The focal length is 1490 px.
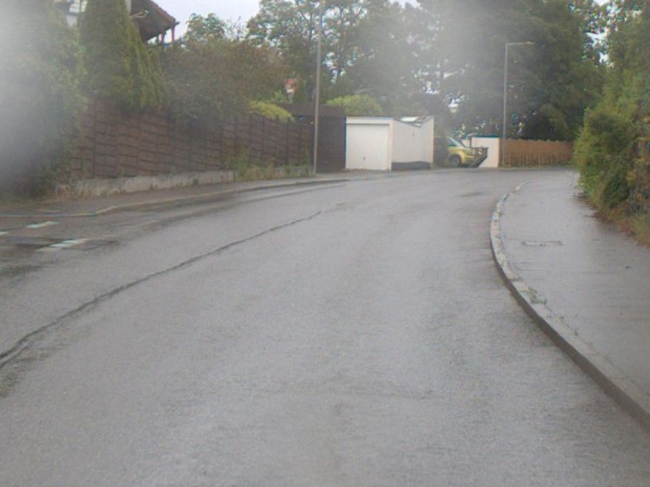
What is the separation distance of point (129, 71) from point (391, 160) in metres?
40.8

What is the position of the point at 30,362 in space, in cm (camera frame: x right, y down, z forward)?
(-205, 79, 1041)

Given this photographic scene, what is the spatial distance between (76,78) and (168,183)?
11423 mm

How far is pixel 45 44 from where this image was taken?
2736 centimetres

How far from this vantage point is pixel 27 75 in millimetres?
26727

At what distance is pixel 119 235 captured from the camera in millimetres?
23693

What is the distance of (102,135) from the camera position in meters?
34.7

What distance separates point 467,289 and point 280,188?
3075 centimetres

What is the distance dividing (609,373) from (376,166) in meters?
66.8

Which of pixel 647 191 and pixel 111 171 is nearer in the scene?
pixel 647 191

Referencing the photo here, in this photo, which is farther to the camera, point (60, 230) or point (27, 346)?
point (60, 230)

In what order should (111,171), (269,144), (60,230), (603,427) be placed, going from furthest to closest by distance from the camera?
(269,144) > (111,171) > (60,230) > (603,427)

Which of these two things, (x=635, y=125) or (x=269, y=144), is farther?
(x=269, y=144)

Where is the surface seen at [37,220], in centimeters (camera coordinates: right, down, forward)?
(-510, -40, 2642)

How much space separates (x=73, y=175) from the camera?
32504 mm

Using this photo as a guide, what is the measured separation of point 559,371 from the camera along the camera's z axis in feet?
34.6

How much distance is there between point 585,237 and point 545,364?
42.5 ft

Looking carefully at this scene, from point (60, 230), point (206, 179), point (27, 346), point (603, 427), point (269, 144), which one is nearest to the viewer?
point (603, 427)

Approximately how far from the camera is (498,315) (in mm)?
13797

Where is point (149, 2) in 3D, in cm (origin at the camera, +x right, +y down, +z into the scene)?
(-494, -645, 4152)

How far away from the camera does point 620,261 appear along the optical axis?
62.3 ft

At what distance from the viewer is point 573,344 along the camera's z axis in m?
11.5

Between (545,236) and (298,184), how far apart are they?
27.3m
